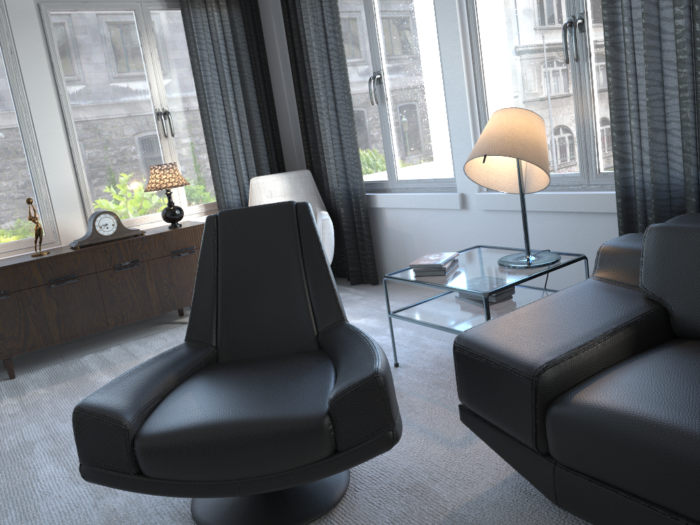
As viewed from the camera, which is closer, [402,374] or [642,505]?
[642,505]

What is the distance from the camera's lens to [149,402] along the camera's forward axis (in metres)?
1.66

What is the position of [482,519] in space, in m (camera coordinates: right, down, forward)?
(0.34, 0.72, 1.55)

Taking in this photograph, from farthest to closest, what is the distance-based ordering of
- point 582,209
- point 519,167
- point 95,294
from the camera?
point 95,294 > point 582,209 > point 519,167

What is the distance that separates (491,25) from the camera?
301 cm

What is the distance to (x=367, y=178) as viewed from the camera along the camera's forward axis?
4142mm

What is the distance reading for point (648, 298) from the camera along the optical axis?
70.5 inches

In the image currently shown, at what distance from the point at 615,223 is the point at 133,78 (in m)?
3.06

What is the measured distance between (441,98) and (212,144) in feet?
5.32

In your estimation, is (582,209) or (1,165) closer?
(582,209)

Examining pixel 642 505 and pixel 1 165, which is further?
pixel 1 165

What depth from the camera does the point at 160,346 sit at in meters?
3.43

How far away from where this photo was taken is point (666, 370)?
4.67ft

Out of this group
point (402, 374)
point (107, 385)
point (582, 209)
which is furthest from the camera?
point (582, 209)

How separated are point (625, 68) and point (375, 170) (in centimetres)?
193

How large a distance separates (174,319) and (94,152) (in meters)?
1.18

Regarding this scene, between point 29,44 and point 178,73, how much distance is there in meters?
0.91

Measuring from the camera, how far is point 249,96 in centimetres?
424

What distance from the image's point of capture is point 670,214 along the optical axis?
2.31 m

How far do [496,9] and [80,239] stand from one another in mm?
2600

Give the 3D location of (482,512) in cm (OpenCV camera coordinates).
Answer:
(34, 71, 158)

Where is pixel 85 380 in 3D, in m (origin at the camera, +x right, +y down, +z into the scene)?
(-1.33, 0.72, 3.05)

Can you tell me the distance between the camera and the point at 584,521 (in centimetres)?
149
